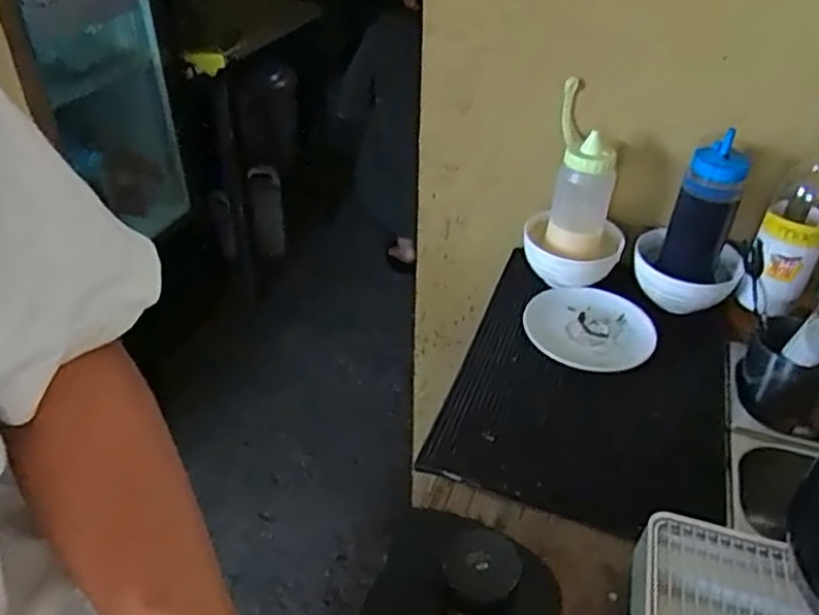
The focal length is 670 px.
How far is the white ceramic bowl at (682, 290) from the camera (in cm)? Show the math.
Edges: (633, 271), (743, 271)
Actual span ≈ 14.2 cm
Span in the image = 743 - 633 = 110 px
Distance = focal length × actual span / span in the image = 670 × 14.2 / 110 = 86.5 cm
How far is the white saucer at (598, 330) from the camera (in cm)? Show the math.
Edges: (522, 313), (656, 346)
Actual span ≈ 16.7 cm
Span in the image = √((656 - 522)² + (346 - 313)²) = 138 px
Distance = focal length × actual span / span in the image = 670 × 16.7 / 138 = 81.1 cm
